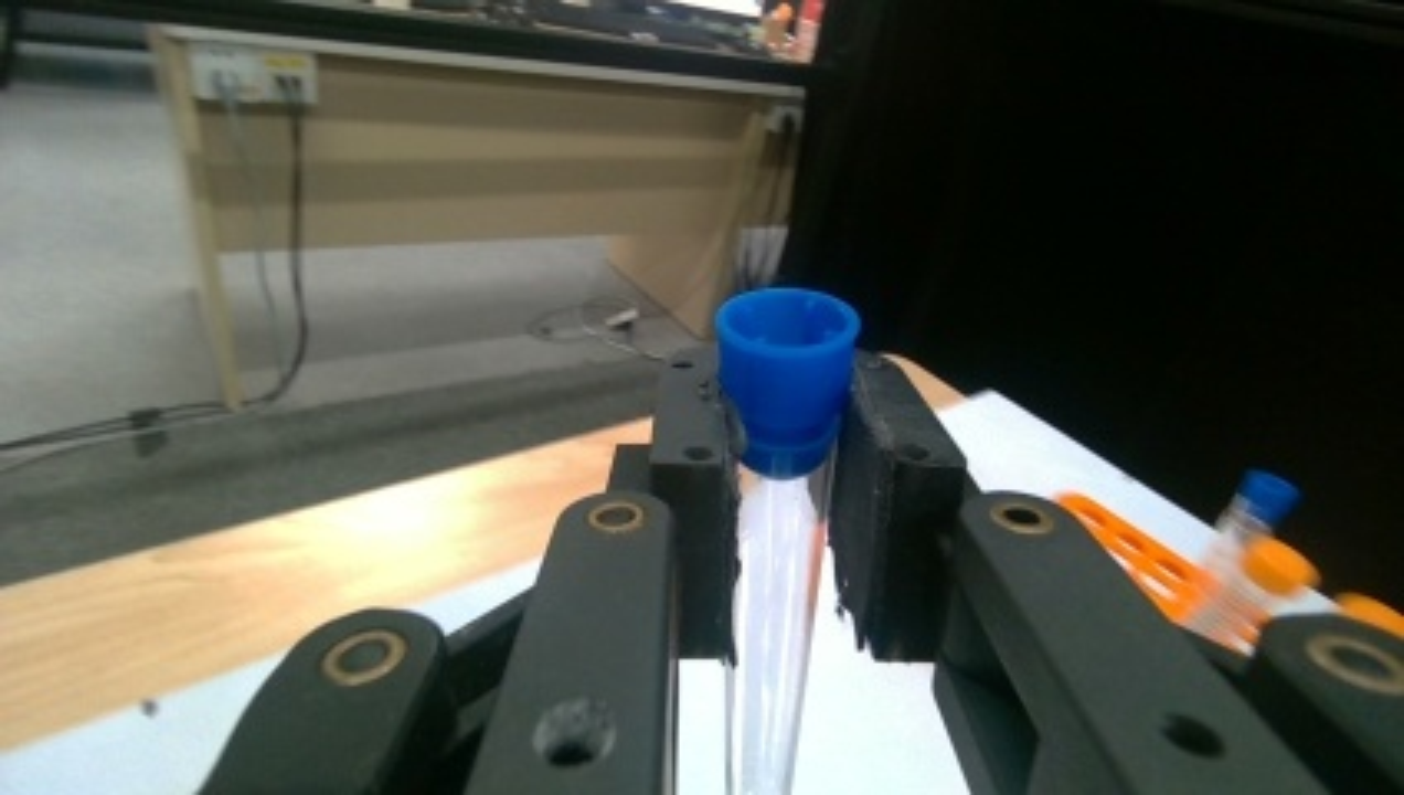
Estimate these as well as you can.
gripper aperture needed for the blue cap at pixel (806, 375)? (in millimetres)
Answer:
17mm.
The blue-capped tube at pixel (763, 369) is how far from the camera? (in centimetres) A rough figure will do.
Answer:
9cm.
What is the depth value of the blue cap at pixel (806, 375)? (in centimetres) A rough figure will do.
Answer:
9cm.
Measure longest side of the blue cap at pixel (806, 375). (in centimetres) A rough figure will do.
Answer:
3cm.
